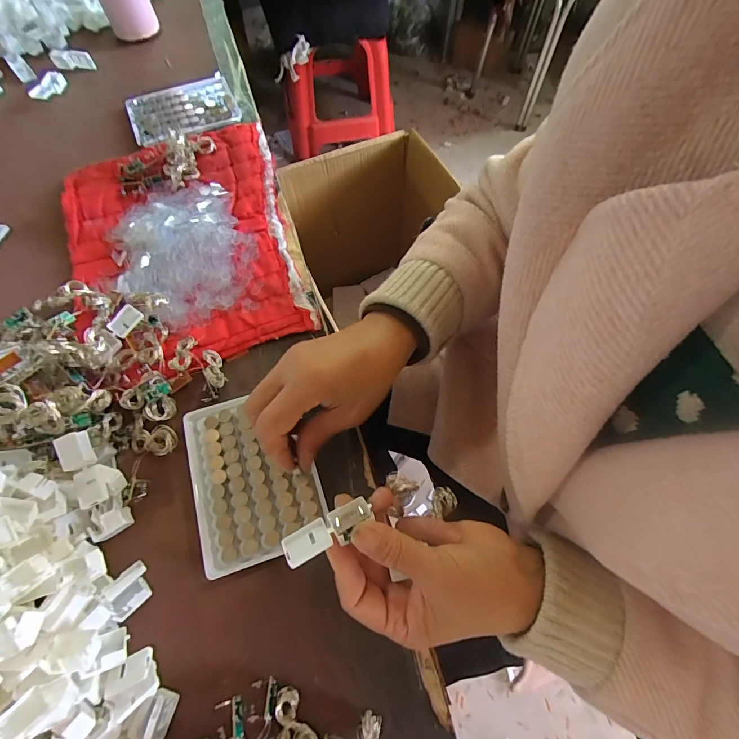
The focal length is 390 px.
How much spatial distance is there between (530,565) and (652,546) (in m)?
0.080

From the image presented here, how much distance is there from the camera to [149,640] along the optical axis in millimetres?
267

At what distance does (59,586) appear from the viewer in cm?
25.0

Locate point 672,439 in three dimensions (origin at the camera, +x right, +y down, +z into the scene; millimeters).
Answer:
(142, 33, 182)

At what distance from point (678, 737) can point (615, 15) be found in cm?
37.2

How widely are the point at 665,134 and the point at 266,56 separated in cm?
197.0

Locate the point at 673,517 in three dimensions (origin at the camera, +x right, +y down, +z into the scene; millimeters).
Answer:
(136, 66, 173)

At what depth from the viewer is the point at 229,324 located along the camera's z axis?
1.210ft

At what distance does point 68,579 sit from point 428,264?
0.336 meters

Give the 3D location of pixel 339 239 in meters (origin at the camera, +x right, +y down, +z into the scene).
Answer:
(-0.071, -0.313, 0.935)

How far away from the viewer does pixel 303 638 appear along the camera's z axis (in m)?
0.273

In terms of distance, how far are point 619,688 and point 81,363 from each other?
0.429 meters

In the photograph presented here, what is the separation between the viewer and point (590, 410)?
19.7cm

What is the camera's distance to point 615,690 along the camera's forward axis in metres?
0.221

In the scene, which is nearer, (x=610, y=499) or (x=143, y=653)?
(x=610, y=499)

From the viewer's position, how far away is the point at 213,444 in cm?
31.4

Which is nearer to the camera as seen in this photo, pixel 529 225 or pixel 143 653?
pixel 529 225

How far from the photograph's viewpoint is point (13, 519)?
26.0cm

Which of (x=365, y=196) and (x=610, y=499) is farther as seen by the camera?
(x=365, y=196)

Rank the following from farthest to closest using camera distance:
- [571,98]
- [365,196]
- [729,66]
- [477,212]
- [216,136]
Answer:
[365,196]
[216,136]
[477,212]
[571,98]
[729,66]

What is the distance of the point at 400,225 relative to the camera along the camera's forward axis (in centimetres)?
95.8

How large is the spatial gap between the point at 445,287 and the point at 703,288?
0.173 m

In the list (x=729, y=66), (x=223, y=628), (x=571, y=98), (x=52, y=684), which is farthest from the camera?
(x=223, y=628)
